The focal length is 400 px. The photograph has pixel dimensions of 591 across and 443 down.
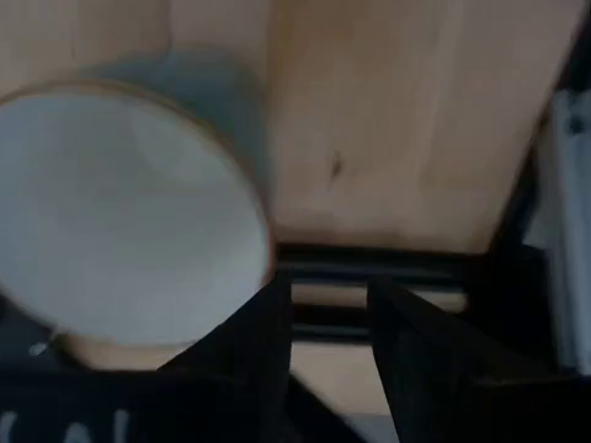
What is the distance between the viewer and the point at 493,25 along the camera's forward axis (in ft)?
0.621

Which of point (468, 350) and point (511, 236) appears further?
point (511, 236)

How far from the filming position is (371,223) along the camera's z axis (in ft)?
0.802

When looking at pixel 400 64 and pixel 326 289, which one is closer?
pixel 400 64

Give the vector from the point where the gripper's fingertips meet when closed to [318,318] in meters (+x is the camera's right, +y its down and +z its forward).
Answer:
(0.004, 0.043, 0.149)

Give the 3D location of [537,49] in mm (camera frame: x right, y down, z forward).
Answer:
(120, -85, 196)

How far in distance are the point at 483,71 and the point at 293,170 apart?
0.359 feet

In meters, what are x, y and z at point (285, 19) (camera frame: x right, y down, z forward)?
(-0.005, -0.094, 0.185)

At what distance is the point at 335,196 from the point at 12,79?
0.176m

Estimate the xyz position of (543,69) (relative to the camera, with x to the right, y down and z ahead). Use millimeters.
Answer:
(126, -77, 200)

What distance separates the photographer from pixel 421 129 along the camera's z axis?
215 millimetres

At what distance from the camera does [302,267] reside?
24.0cm

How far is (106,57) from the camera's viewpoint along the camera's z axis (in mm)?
191

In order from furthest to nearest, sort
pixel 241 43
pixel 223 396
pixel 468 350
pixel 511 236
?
1. pixel 511 236
2. pixel 241 43
3. pixel 468 350
4. pixel 223 396

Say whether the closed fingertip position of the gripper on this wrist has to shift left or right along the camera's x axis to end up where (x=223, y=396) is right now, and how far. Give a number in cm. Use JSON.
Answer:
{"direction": "left", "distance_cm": 1.8}

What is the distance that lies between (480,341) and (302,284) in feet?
0.592

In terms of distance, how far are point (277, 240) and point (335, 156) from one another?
0.064 meters

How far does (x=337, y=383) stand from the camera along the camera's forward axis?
301 millimetres

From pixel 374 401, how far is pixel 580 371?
0.183m

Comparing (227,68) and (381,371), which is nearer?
(381,371)

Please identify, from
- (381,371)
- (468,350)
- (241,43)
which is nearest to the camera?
(468,350)

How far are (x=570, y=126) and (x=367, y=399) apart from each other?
24.1cm

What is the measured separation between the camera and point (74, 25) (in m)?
0.184

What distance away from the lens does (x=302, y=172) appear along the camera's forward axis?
226 millimetres

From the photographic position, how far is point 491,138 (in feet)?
0.718

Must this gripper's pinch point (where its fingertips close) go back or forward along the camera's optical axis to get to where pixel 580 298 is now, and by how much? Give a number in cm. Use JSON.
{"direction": "forward", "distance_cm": 6.8}

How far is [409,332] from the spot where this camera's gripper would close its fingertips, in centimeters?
3.6
